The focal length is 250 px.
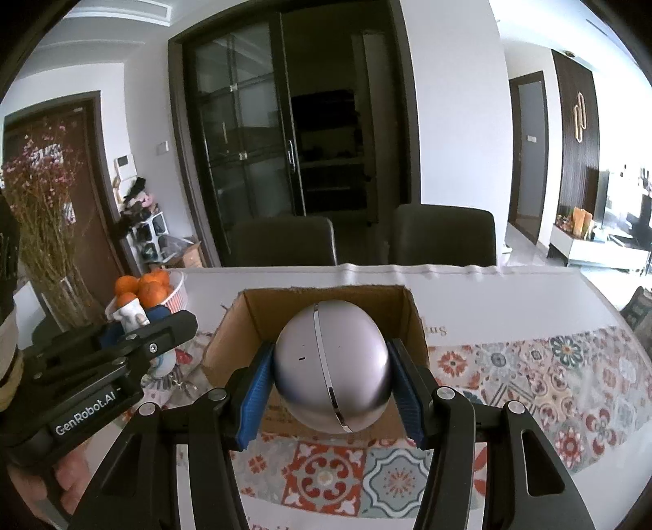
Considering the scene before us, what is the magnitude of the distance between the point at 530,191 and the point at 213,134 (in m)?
3.542

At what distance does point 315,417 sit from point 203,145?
6.227ft

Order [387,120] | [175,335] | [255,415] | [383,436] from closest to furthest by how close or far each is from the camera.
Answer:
[255,415]
[175,335]
[383,436]
[387,120]

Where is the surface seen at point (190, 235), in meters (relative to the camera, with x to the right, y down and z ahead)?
(-1.077, -0.351, 1.717)

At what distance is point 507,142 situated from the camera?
101.8 centimetres

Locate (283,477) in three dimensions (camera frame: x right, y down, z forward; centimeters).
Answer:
(-6.0, 25.0, 24.4)

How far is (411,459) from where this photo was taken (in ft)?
0.812

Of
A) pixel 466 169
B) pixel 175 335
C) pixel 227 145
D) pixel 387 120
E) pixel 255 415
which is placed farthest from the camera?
pixel 227 145

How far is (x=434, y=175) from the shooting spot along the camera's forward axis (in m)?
1.235

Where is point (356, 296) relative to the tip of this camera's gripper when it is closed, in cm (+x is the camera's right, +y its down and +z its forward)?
(3.4, -1.6, 20.0)

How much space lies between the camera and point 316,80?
121.0 cm

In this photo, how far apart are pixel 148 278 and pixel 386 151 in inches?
57.08

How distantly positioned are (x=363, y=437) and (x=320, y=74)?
1.757 metres

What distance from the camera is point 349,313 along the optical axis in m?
0.108

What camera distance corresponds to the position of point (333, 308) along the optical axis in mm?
111

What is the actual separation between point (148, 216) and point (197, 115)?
2.709 ft

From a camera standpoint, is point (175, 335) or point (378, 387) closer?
point (378, 387)

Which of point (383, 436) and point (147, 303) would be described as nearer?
point (383, 436)

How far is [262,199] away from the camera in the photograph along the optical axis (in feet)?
5.296

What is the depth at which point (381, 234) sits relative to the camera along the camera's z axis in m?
1.720

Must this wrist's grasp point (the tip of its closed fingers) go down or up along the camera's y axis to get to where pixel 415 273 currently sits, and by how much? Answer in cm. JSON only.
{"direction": "up", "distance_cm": 5.4}

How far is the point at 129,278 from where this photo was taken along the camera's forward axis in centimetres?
54.7

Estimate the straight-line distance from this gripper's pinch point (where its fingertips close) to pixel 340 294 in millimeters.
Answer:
203

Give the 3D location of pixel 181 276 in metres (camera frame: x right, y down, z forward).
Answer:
(-0.396, -0.012, 0.591)

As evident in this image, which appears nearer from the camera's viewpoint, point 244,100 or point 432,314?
point 432,314

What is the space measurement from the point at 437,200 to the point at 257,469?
1460 mm

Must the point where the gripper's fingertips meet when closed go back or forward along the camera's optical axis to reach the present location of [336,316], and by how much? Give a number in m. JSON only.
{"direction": "back", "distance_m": 0.023}
